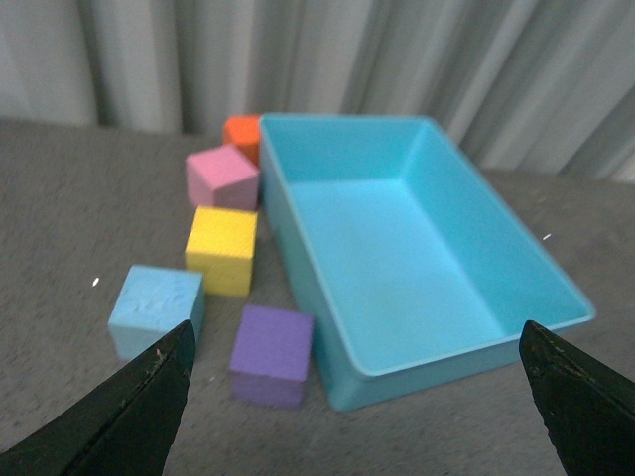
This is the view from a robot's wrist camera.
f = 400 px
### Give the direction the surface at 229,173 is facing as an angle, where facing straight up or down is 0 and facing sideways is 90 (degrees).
1°.

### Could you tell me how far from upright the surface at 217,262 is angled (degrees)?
2°.

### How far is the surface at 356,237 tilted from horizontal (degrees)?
1°.

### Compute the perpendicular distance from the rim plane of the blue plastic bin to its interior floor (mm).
100 mm.

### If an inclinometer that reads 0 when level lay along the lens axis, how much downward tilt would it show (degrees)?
44°.

